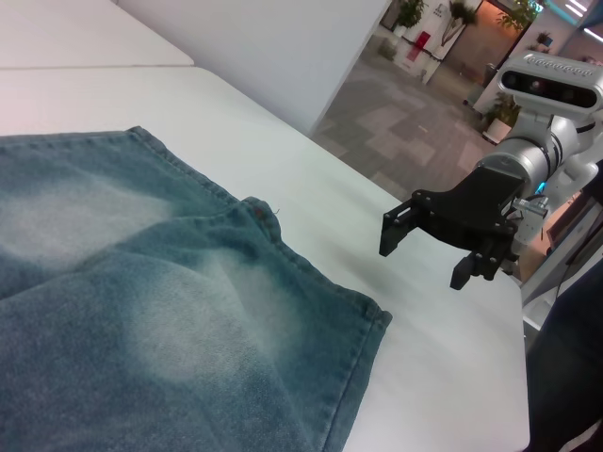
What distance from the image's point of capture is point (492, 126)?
6561 millimetres

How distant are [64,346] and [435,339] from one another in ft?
1.156

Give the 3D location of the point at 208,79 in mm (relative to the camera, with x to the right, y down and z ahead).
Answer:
(-126, -218, 841)

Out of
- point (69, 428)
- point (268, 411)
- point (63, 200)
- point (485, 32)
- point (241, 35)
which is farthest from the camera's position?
point (485, 32)

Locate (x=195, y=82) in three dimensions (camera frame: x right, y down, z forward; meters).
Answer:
(-0.139, -0.204, 0.802)

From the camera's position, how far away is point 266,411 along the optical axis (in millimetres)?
328

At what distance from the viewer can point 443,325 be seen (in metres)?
0.568

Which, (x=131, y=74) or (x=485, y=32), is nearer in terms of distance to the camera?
(x=131, y=74)

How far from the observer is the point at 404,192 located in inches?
129.34

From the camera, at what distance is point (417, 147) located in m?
4.355

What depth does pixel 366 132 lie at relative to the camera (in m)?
3.980

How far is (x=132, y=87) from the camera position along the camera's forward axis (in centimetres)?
67.0

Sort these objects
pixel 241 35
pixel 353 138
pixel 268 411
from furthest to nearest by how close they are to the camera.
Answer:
1. pixel 353 138
2. pixel 241 35
3. pixel 268 411

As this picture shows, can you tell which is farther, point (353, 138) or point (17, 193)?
point (353, 138)

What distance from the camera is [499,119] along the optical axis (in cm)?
653.4

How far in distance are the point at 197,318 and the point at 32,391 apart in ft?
0.349

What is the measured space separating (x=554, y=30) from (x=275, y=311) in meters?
5.718

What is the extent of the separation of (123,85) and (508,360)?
1.679 feet

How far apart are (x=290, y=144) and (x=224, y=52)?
231mm

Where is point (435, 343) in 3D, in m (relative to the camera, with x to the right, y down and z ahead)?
(0.129, 0.106, 0.531)

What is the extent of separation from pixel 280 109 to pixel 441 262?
0.369 metres

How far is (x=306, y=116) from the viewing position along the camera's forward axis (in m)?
0.902

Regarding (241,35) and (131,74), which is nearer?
(131,74)
